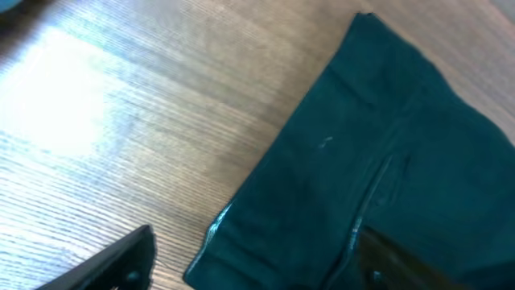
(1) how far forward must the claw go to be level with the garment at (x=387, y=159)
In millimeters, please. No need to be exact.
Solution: 130 mm
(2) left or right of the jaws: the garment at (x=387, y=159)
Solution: Right
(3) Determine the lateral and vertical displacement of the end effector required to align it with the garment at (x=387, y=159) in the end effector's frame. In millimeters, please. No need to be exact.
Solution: Right 115 mm, down 40 mm
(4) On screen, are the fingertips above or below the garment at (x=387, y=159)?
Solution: Below
